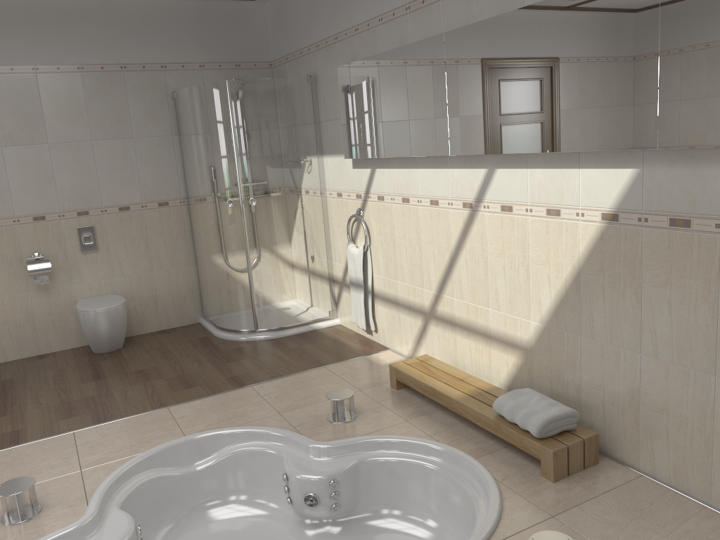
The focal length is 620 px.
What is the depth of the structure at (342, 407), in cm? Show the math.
Edges: (340, 388), (340, 423)
Actual size ≈ 18.4 cm
Size in the image = 423 − 388 = 35 px
Distance from the camera = focal length × actual size ÷ size in the image = 620 × 18.4 ÷ 35 = 325.9 cm
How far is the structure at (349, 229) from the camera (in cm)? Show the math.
Edges: (359, 208), (364, 250)
Actual size ≈ 30.0 cm
Size in the image = √((364 − 359)² + (250 − 208)²) = 42 px
Distance from the camera = focal length × actual size ÷ size in the image = 620 × 30.0 ÷ 42 = 442.9 cm
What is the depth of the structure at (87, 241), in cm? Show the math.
Edges: (85, 226), (89, 252)
Actual size ≈ 20.3 cm
Size in the image = √((89 − 85)² + (252 − 226)²) = 26 px
Distance from the camera = focal length × actual size ÷ size in the image = 620 × 20.3 ÷ 26 = 484.1 cm
